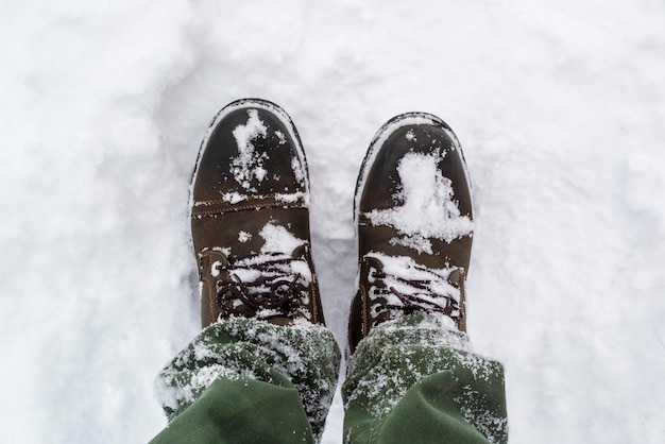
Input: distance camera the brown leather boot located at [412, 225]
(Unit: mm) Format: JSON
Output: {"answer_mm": 794}
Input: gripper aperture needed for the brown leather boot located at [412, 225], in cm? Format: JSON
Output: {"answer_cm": 11.0}
